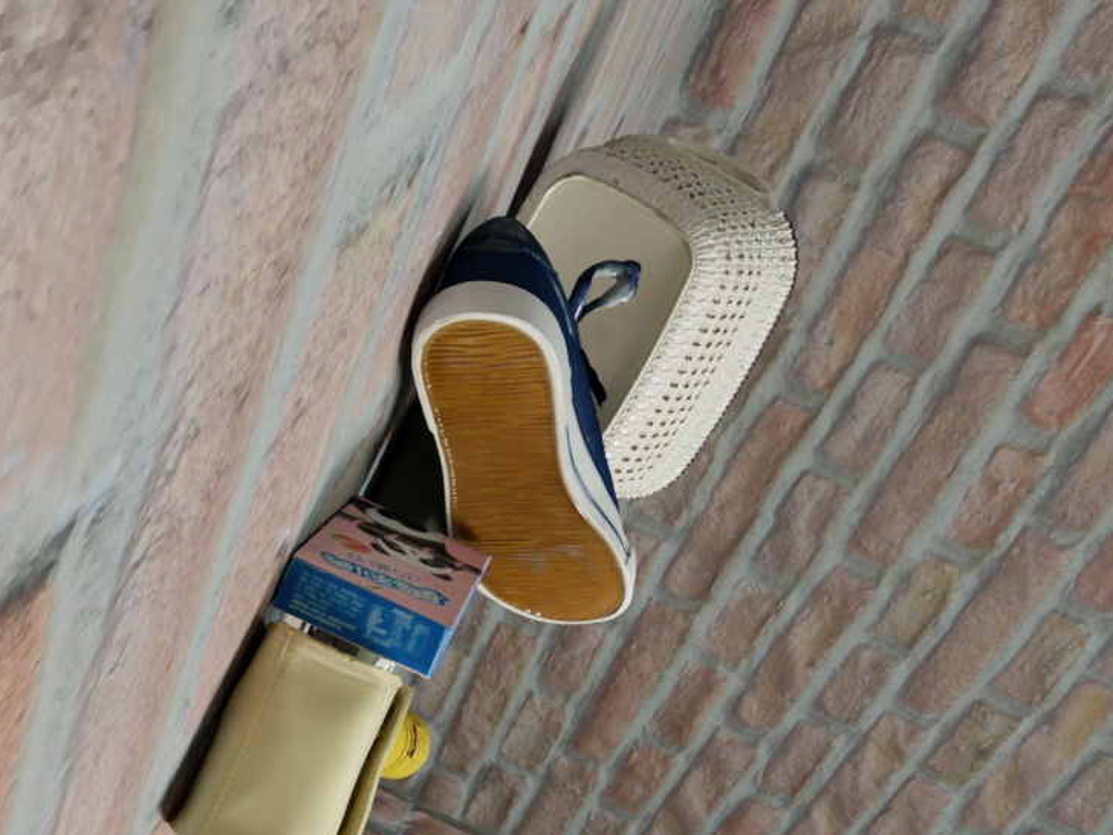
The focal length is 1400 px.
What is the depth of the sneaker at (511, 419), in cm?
81.5
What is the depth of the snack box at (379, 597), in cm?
75.0
